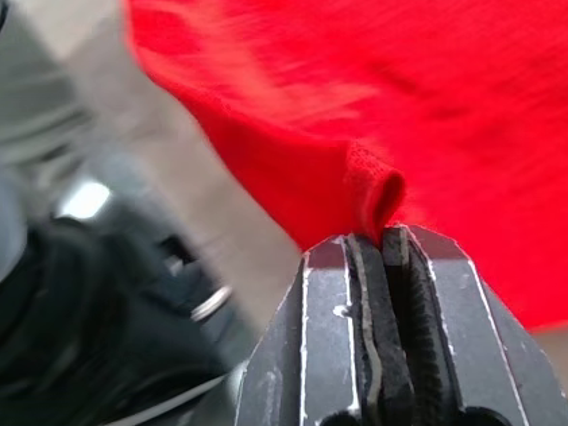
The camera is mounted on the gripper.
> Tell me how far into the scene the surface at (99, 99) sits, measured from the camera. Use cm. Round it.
It's about 28 centimeters away.
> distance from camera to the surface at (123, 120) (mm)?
Roughly 263 millimeters from the viewpoint.
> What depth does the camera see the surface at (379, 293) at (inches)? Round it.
3 inches, roughly.
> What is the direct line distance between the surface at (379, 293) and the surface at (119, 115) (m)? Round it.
I get 0.22 meters.
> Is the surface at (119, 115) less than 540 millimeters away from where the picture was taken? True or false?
true
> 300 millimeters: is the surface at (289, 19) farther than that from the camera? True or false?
false
